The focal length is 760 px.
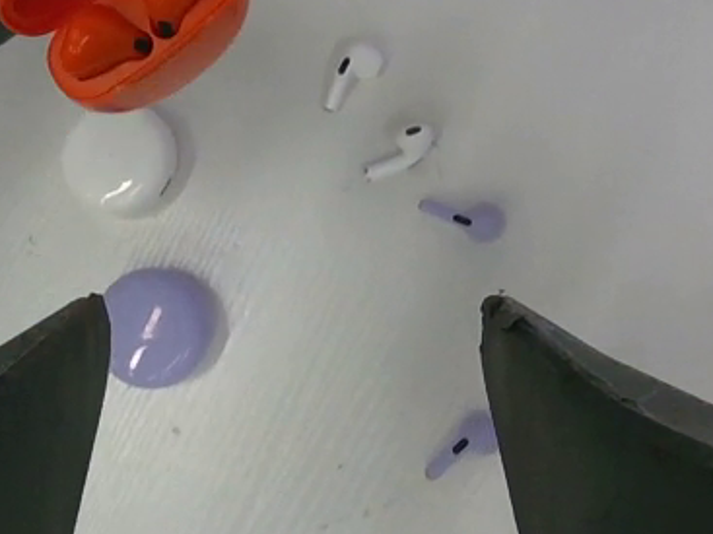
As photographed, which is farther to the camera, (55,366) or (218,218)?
(218,218)

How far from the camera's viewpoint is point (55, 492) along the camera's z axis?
11.6cm

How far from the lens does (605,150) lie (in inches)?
12.34

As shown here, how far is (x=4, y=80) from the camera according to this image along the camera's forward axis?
33.0 centimetres

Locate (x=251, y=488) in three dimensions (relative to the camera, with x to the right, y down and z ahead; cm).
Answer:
(-4.3, 9.0, 31.2)

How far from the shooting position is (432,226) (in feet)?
1.035

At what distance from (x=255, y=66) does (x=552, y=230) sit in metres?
0.143

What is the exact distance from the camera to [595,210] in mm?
312

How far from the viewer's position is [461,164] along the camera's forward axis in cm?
31.7

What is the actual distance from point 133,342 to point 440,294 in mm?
125

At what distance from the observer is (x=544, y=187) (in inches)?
12.36

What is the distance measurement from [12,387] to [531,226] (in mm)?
247

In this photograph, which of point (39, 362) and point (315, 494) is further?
point (315, 494)

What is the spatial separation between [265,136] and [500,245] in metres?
0.108

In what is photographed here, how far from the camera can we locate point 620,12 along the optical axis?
0.317m

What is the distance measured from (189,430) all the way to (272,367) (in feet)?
0.143

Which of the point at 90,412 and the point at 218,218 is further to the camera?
the point at 218,218

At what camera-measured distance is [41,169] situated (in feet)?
1.070

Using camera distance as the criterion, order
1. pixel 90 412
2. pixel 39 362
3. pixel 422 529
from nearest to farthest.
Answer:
1. pixel 39 362
2. pixel 90 412
3. pixel 422 529

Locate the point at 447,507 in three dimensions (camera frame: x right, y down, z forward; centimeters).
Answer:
(3.6, 9.5, 30.8)

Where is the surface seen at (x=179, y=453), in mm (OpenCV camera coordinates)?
(-74, 77, 315)

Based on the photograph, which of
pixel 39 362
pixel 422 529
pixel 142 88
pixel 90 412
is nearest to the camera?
pixel 39 362
